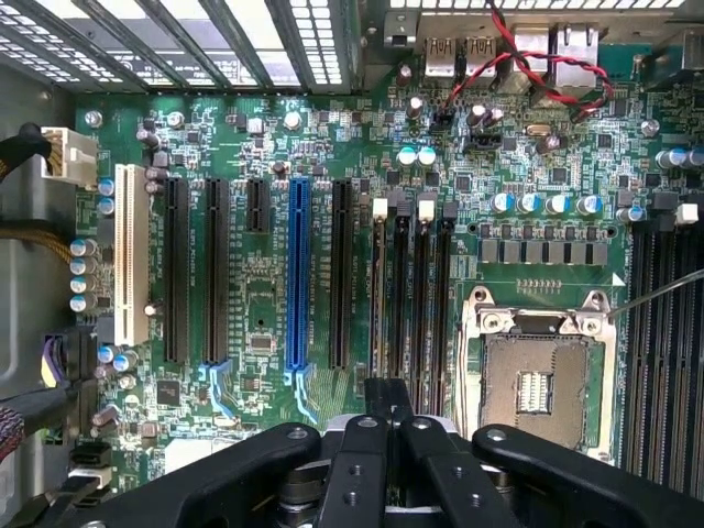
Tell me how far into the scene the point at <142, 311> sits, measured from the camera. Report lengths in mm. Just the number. 210
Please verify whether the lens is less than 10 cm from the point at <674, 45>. nope
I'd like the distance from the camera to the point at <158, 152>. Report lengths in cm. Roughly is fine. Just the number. 21
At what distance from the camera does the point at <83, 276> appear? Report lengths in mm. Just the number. 210
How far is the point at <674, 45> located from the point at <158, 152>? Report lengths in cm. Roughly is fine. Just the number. 24
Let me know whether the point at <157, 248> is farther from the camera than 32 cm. nope
